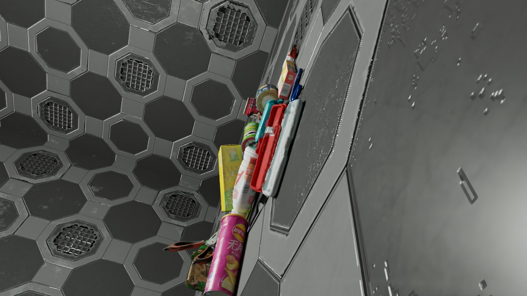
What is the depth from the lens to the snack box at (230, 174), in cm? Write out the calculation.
Opposite edges: (230, 144), (230, 211)
Physical size across the line of sight ≈ 22.4 cm
Size in pixels = 211 − 144 = 67 px
Focal length ≈ 380 px
Distance from the camera = focal length × physical size / size in pixels = 380 × 22.4 / 67 = 127.0 cm
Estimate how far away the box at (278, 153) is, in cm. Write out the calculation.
Opposite edges: (296, 99), (266, 196)
Physical size across the line of sight ≈ 21.4 cm
Size in pixels = √((296 − 266)² + (196 − 99)²) = 102 px
Distance from the camera = focal length × physical size / size in pixels = 380 × 21.4 / 102 = 79.7 cm
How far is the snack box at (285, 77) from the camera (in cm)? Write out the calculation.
Opposite edges: (292, 61), (281, 99)
Physical size across the line of sight ≈ 11.0 cm
Size in pixels = √((292 − 281)² + (99 − 61)²) = 40 px
Distance from the camera = focal length × physical size / size in pixels = 380 × 11.0 / 40 = 104.5 cm
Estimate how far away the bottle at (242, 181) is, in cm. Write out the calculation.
Opposite edges: (254, 146), (238, 214)
Physical size across the line of sight ≈ 18.5 cm
Size in pixels = √((254 − 238)² + (214 − 146)²) = 70 px
Distance from the camera = focal length × physical size / size in pixels = 380 × 18.5 / 70 = 100.4 cm
